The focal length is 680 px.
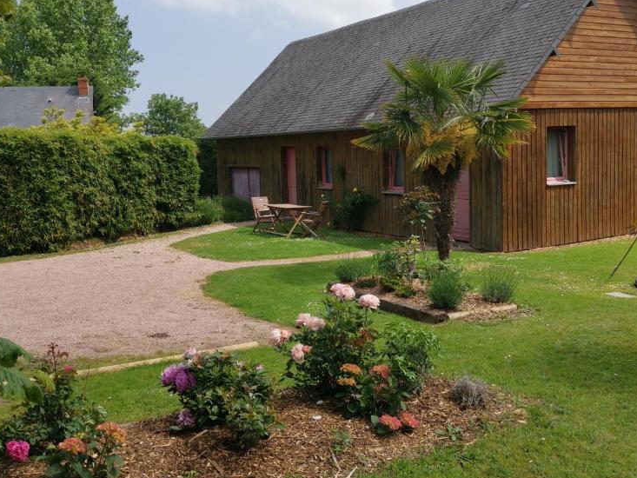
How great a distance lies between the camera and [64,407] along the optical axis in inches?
175

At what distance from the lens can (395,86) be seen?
1924 cm

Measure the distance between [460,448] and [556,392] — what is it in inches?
65.0

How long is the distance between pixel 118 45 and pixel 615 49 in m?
51.8

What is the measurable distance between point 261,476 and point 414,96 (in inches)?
364

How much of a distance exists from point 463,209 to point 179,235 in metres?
8.97

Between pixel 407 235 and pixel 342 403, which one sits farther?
pixel 407 235

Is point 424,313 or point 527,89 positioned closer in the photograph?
point 424,313

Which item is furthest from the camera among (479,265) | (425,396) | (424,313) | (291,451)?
(479,265)

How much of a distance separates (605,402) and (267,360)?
3373 mm

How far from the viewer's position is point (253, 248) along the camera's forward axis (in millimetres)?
17104

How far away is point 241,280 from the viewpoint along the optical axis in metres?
12.7

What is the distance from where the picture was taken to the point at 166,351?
820cm

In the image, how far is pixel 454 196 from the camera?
1244 cm

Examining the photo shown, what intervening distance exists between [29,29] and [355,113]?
45.2 m

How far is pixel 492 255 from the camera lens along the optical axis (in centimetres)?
1484

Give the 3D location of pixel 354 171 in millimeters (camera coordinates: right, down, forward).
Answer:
(1064, -2023, 20271)

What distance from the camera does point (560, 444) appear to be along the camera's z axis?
16.6 feet

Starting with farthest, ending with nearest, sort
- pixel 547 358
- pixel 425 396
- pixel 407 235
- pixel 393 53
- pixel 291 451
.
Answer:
pixel 393 53
pixel 407 235
pixel 547 358
pixel 425 396
pixel 291 451

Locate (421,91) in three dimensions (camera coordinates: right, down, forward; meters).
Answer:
(1.89, -2.69, 12.31)

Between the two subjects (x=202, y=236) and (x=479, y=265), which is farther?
(x=202, y=236)

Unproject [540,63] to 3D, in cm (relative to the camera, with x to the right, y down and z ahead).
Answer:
(491, -387, 1487)

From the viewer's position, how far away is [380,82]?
20.1 metres
